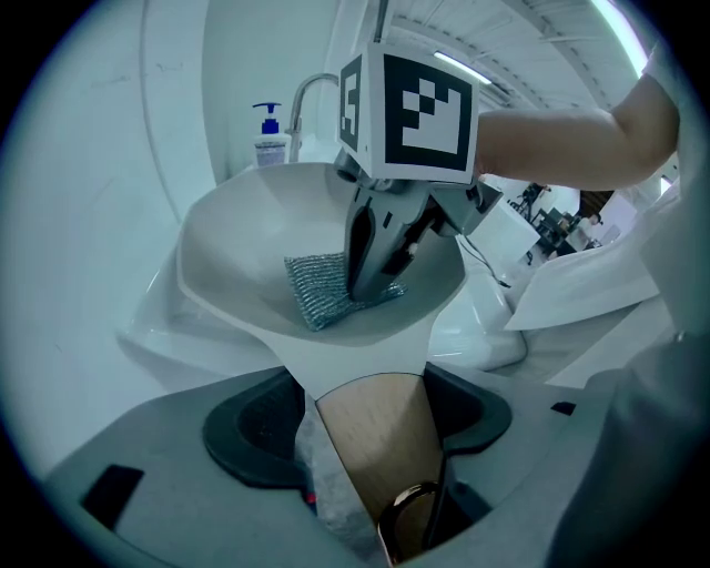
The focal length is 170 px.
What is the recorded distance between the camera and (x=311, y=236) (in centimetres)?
26.2

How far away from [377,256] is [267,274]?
146 mm

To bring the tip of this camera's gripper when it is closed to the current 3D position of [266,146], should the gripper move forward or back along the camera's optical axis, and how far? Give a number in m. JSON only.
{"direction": "forward", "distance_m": 0.118}

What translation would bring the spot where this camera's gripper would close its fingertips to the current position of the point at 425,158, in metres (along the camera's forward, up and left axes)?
(-0.041, 0.116, -0.026)

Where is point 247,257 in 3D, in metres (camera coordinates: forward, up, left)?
(0.193, 0.034, 0.141)

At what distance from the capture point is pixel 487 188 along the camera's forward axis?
0.432 ft

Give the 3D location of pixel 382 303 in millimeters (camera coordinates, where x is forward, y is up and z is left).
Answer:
(185, -22, -29)

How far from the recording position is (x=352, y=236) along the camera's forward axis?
0.17 metres

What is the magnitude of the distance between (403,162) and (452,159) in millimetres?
29

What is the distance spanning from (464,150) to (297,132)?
1.568ft

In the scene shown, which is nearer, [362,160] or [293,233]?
[362,160]

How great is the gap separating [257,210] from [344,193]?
0.15 m

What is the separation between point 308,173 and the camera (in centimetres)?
25.0

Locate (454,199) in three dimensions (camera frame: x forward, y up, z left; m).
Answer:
(0.090, 0.053, -0.061)

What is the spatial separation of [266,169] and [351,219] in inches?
6.69

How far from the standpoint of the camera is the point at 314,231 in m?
0.27

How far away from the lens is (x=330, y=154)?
0.61 m

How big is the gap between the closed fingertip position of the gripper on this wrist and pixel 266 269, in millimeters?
169

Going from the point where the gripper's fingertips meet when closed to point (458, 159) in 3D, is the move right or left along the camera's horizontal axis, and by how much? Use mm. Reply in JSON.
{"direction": "right", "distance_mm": 47}

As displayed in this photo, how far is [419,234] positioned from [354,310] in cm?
10.0

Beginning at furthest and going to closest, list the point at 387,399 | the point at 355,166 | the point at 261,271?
the point at 261,271
the point at 355,166
the point at 387,399

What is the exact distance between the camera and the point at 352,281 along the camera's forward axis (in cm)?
18.0

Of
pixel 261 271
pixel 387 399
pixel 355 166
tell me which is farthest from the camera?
pixel 261 271

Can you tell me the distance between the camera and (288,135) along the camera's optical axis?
0.793 ft

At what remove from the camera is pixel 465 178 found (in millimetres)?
78

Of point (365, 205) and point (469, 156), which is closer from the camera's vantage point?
point (469, 156)

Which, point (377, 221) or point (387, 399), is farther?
point (377, 221)
